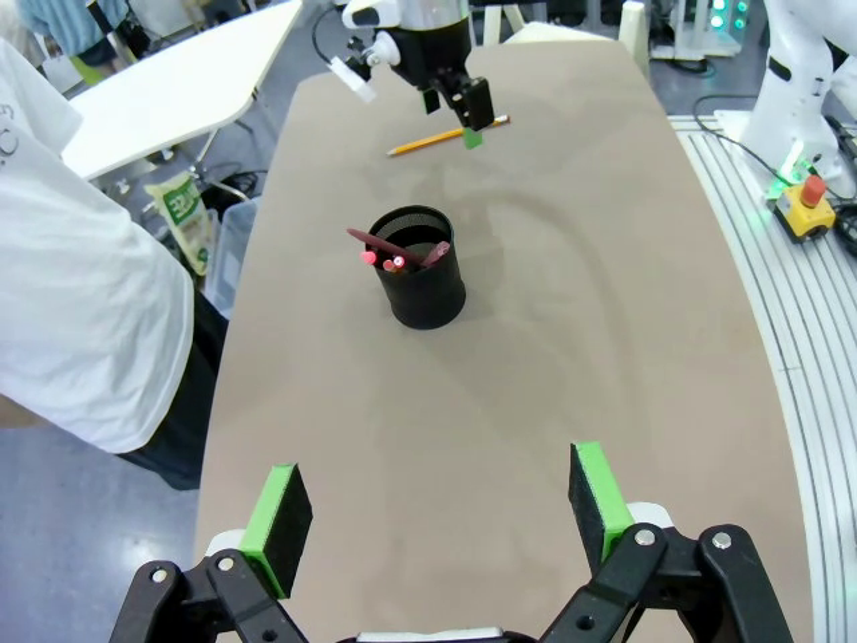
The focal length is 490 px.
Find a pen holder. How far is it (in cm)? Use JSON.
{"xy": [426, 295], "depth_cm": 45.6}
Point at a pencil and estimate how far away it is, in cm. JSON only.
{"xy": [397, 150], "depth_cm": 64.9}
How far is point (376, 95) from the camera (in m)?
0.738
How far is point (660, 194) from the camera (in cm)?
54.0
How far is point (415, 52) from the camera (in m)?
0.440
